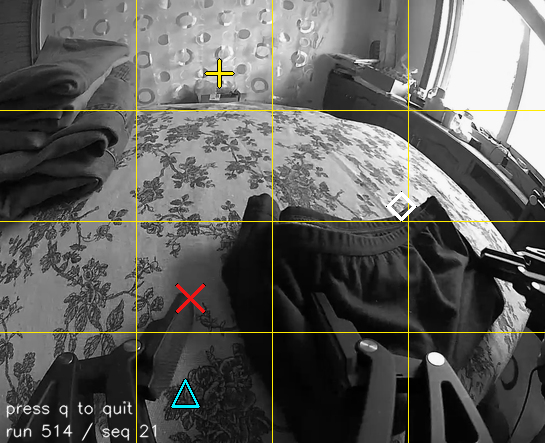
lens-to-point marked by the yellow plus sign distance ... 62 in
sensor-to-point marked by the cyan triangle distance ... 3 in
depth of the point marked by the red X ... 4 in
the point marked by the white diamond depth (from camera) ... 9 in
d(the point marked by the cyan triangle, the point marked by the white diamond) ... 10 in
